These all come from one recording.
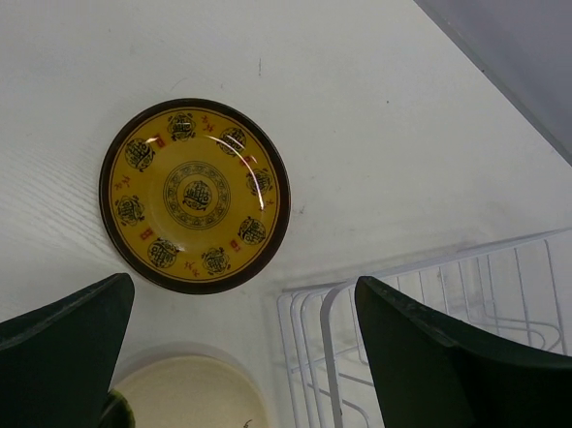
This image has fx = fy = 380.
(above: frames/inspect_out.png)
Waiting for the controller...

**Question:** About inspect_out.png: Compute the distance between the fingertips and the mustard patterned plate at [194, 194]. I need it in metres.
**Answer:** It's 0.17 m.

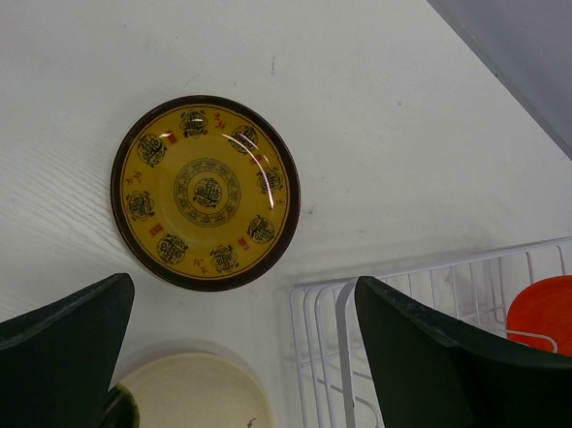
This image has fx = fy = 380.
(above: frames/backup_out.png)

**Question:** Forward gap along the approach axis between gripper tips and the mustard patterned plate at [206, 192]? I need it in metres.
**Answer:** The mustard patterned plate at [206, 192]: 0.14 m.

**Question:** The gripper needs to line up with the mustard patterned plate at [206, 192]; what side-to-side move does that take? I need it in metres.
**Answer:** Approximately 0.04 m to the left.

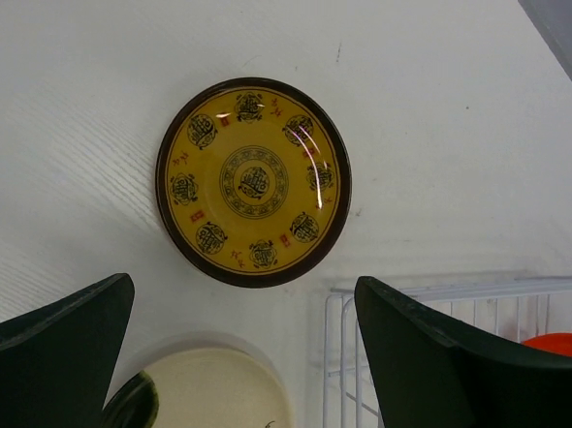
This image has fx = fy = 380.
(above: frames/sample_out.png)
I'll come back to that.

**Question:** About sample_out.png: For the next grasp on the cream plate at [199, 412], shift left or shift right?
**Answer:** Left, I think.

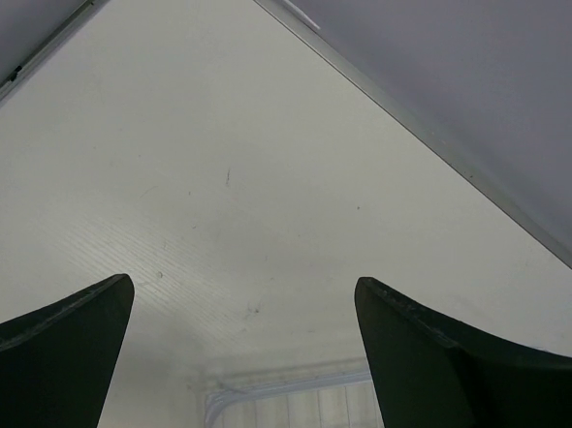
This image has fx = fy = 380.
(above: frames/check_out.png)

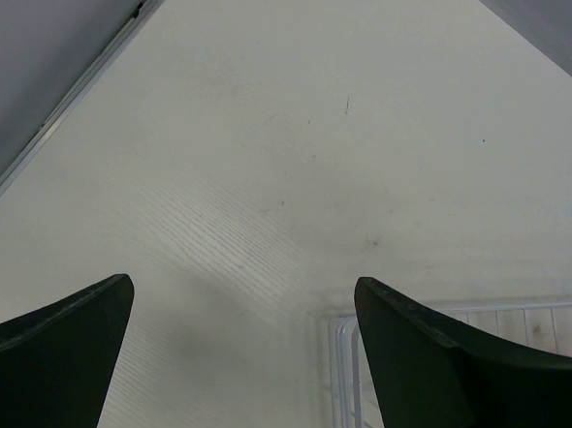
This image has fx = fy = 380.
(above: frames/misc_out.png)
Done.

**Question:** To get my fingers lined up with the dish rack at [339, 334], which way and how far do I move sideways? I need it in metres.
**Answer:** Best guess: 0.08 m to the right.

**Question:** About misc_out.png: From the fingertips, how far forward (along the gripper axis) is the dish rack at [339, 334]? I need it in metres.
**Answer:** The dish rack at [339, 334]: 0.07 m.

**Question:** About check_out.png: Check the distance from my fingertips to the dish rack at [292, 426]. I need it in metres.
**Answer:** Looks like 0.26 m.

